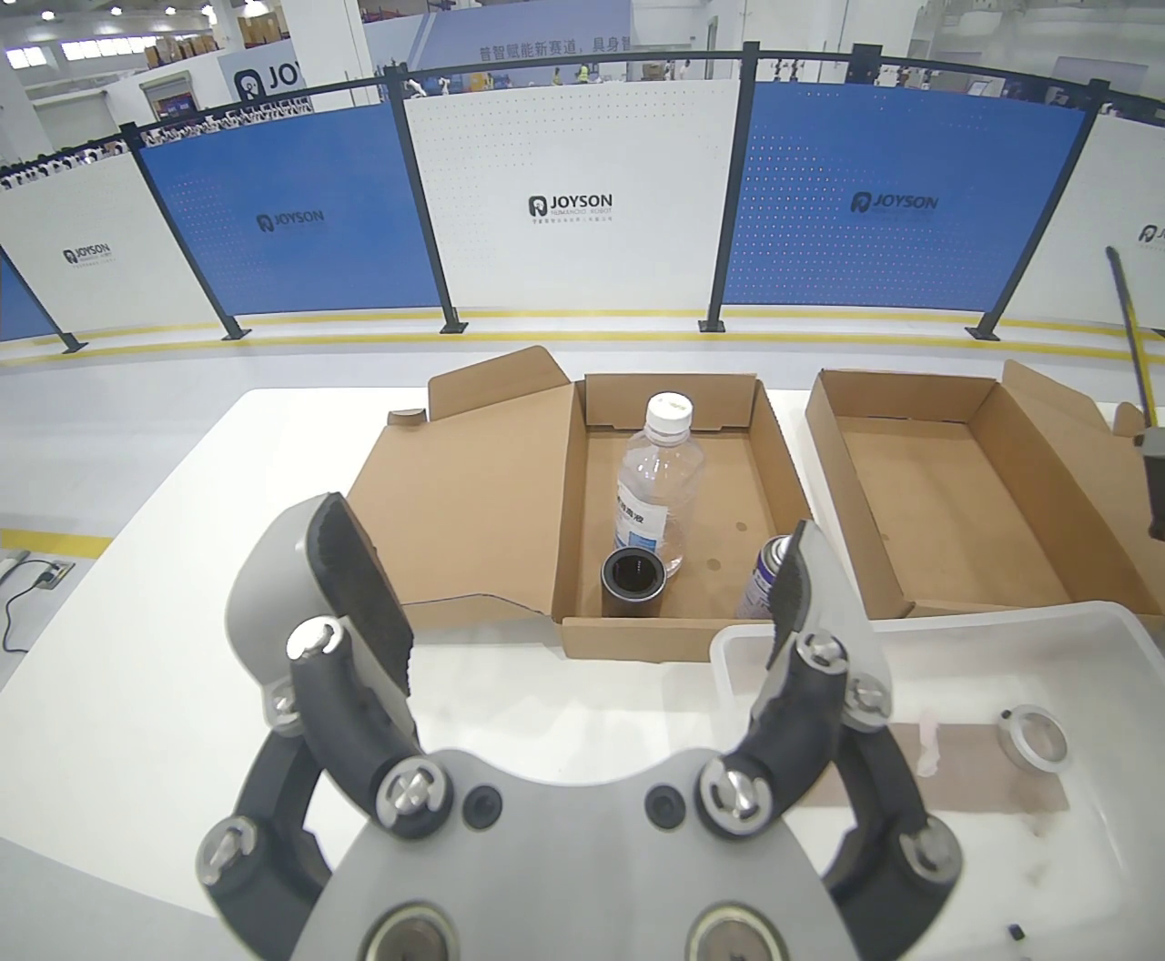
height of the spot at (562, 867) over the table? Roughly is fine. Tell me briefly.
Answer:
It's 11 inches up.
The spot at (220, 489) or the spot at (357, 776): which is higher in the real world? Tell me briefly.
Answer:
It's the spot at (357, 776).
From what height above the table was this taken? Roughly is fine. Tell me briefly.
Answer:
The camera is at 14 inches.
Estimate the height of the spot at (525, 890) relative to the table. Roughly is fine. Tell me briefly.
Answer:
Its height is 11 inches.
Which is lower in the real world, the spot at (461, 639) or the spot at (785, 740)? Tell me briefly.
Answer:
It's the spot at (461, 639).
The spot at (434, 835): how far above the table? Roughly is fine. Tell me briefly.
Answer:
It's 11 inches up.
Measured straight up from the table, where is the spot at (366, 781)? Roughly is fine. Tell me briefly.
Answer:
Its height is 11 inches.
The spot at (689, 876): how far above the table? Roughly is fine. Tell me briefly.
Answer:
Its height is 11 inches.
